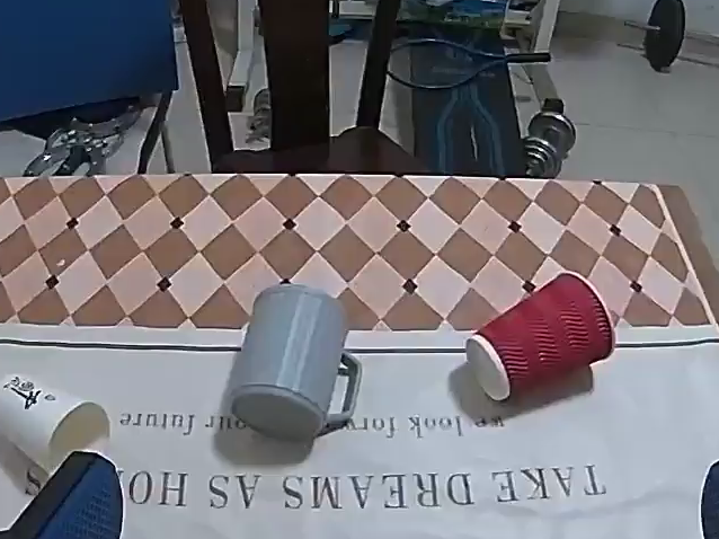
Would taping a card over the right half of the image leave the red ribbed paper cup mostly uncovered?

no

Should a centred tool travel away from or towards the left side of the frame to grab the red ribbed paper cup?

away from

